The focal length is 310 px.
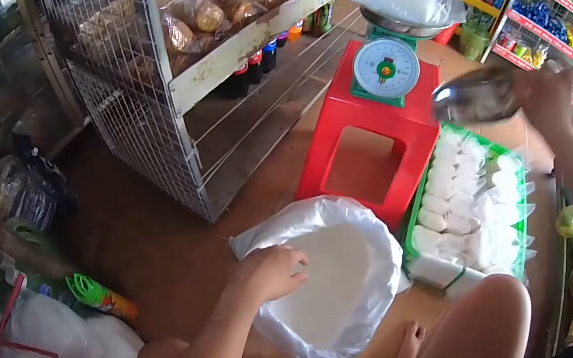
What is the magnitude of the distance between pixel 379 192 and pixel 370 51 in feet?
2.54

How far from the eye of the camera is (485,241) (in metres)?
0.79

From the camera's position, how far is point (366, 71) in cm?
60.6

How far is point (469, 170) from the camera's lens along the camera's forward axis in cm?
96.8

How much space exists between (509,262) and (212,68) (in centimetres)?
97.6

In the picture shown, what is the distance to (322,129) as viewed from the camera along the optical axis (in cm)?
73.6

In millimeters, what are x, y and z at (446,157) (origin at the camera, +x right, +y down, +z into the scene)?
(555, -74, 975)

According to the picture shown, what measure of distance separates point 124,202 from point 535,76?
118.1cm

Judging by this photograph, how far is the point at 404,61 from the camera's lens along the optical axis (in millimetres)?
567

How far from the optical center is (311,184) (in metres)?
0.89

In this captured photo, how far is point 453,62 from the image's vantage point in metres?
1.64

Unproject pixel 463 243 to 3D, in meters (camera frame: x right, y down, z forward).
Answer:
(0.516, 0.197, 0.792)

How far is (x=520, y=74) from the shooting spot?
34.8 cm

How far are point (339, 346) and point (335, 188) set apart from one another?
0.67 metres

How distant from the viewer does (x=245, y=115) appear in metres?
1.14

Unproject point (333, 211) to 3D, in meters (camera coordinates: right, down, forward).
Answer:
(0.108, 0.077, 0.713)
